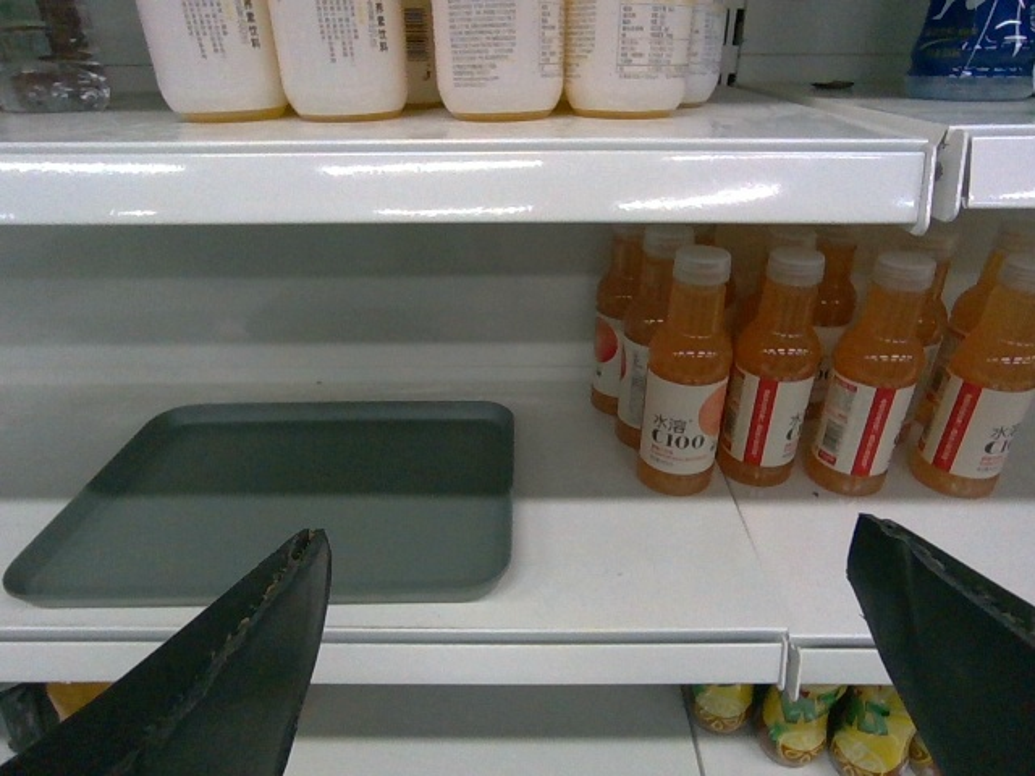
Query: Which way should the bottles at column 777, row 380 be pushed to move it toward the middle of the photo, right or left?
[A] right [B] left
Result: B
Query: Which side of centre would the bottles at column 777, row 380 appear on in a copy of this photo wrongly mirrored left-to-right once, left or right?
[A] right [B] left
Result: B
